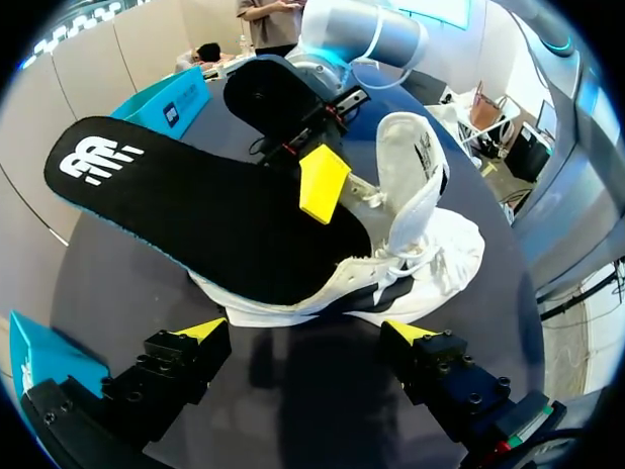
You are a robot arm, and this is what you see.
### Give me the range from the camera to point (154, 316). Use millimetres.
About 196 millimetres.

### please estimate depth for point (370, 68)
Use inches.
About 27.1 inches.

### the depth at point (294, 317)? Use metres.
About 0.186 metres.

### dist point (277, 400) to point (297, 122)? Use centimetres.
About 24.7 centimetres.

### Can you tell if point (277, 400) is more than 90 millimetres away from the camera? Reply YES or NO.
YES.

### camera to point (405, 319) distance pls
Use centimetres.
About 17.9 centimetres.

